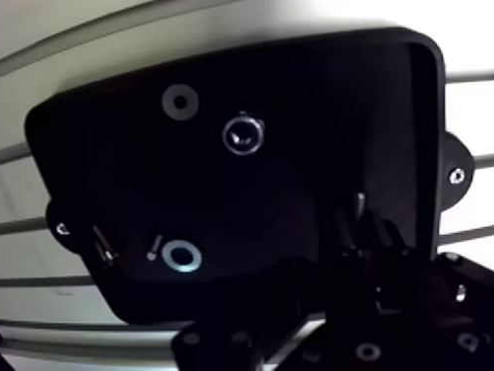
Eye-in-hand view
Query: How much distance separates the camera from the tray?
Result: 16.8 centimeters
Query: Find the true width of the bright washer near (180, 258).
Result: 2.4 centimeters
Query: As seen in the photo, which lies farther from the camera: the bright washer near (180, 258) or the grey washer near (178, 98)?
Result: the bright washer
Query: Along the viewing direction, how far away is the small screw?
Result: 19.8 centimeters
